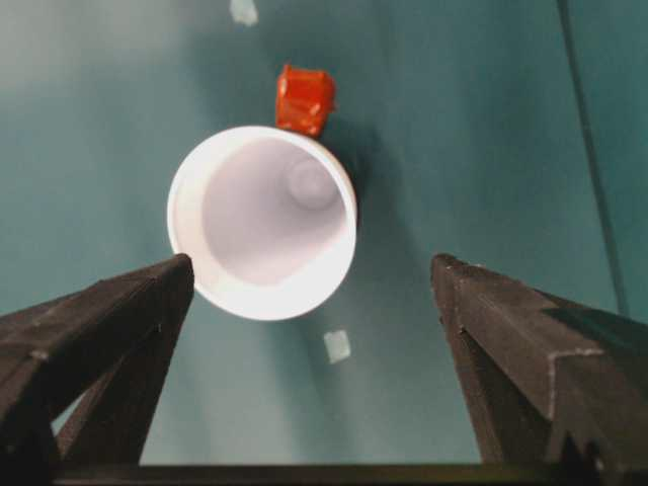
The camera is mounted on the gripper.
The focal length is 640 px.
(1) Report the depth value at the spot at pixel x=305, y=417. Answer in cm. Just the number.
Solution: 36.1
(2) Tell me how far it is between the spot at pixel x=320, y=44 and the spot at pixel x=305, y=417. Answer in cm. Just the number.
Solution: 20.3
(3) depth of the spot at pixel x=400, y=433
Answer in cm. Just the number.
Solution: 36.2
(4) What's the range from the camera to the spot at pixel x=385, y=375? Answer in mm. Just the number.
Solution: 355
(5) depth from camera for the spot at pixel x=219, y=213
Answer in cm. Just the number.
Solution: 28.0
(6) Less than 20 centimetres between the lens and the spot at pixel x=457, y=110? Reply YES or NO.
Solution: NO
